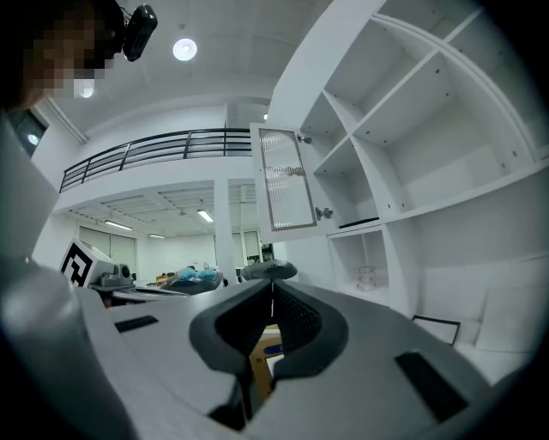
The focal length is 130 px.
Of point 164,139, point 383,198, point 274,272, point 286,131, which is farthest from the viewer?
point 164,139

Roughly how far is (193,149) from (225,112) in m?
1.544

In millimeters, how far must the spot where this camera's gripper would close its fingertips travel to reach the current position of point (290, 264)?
1163

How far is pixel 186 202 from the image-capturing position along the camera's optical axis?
278.1 centimetres

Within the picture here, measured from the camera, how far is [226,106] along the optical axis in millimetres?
2664

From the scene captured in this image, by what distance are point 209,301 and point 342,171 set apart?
75.0 centimetres

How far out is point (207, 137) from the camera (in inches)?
85.75

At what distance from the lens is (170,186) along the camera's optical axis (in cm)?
176.5

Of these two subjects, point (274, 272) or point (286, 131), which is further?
point (274, 272)

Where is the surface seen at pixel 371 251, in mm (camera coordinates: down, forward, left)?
(176, 556, -483)

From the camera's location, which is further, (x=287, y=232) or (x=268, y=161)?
(x=268, y=161)

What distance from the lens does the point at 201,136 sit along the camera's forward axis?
2197 mm

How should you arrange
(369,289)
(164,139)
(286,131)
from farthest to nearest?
(164,139)
(286,131)
(369,289)

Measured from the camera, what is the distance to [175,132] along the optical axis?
2.024 metres

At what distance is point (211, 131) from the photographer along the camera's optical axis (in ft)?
7.401

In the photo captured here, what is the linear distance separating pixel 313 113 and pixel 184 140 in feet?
8.793

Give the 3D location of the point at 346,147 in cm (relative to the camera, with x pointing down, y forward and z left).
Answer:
(-27.4, 43.9, -28.4)

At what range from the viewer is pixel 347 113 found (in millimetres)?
412

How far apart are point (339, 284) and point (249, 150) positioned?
103.52 inches

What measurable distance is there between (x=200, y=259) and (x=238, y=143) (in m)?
4.606

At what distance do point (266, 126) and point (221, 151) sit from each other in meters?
2.065

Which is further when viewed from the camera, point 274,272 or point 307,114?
point 274,272

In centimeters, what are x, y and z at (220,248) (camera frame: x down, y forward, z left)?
(44.6, 168.7, 75.4)

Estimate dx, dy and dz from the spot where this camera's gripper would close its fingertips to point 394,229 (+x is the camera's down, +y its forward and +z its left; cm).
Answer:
(-1.3, 20.3, -36.7)

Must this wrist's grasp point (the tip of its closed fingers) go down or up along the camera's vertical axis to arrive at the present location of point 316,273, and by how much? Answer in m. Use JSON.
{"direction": "down", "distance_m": 0.468}

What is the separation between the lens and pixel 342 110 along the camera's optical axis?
0.405 meters

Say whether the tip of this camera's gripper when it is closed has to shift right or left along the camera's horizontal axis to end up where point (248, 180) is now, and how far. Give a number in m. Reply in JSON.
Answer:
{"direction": "left", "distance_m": 0.441}
